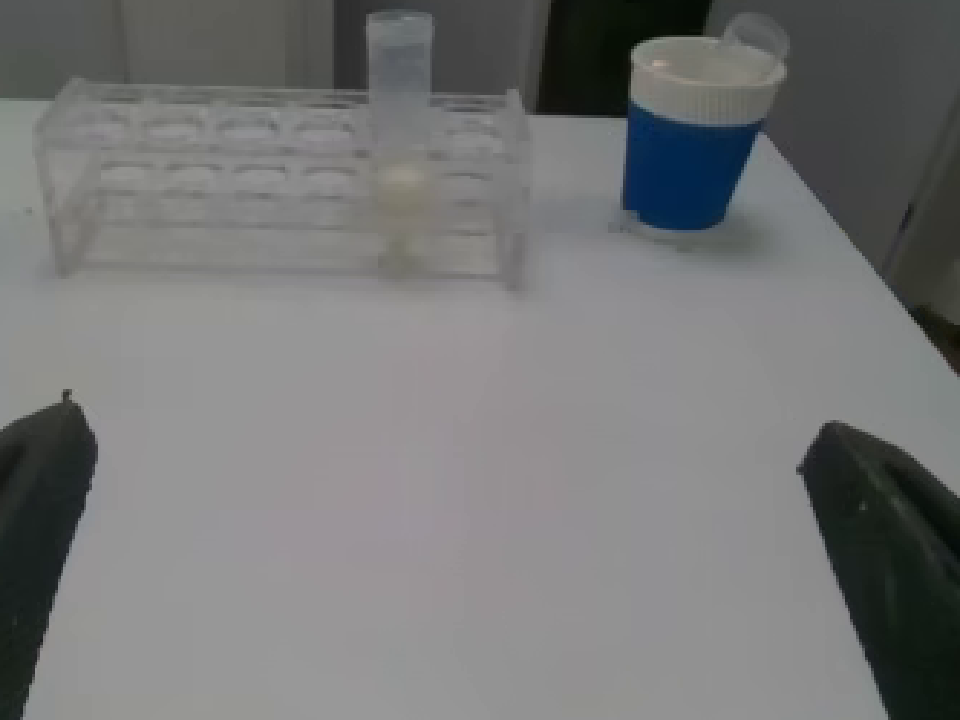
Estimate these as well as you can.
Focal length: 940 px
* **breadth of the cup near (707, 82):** 2.6 inches
